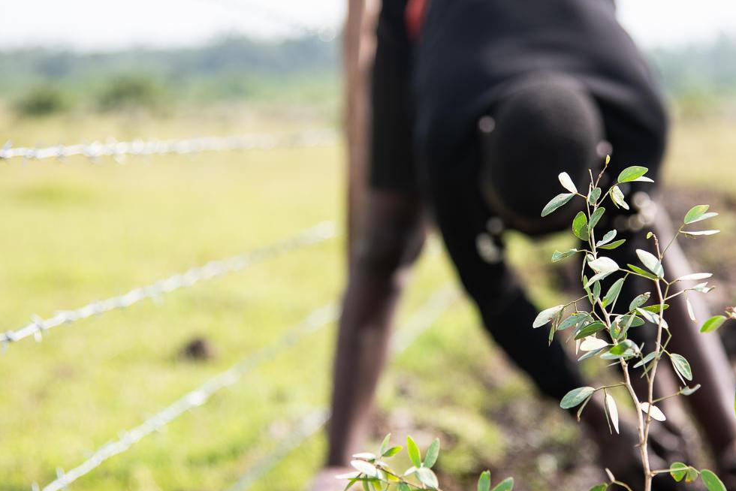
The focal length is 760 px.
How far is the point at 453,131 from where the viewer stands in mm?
1612

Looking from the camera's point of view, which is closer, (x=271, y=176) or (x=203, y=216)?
(x=203, y=216)

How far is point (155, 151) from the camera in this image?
183cm

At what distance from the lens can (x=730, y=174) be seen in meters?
7.03

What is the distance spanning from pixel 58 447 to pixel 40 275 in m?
2.78

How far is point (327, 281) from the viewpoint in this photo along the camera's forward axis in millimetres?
5022

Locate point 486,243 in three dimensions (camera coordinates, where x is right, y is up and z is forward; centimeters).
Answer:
(28, 0, 176)

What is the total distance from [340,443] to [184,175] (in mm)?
10462

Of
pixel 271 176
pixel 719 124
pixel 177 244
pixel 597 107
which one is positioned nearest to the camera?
pixel 597 107

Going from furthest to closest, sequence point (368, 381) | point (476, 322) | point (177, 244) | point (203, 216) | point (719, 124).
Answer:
point (719, 124) → point (203, 216) → point (177, 244) → point (476, 322) → point (368, 381)

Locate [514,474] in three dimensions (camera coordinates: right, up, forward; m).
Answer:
(0.48, -0.76, 2.48)

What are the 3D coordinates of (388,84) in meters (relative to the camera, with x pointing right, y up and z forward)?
(0.06, 0.44, 2.10)

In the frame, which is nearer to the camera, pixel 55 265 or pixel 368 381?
pixel 368 381

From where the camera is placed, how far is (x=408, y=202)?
87.6 inches

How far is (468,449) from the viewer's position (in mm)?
2604

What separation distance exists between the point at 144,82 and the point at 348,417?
5291cm

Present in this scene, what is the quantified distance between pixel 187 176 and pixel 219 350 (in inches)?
339

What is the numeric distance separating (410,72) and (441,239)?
554mm

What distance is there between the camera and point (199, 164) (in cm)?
1390

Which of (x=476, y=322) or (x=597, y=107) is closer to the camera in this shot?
(x=597, y=107)

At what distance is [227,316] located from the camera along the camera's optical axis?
4277mm

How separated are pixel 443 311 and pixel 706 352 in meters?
2.29

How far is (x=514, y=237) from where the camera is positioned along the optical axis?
17.1ft
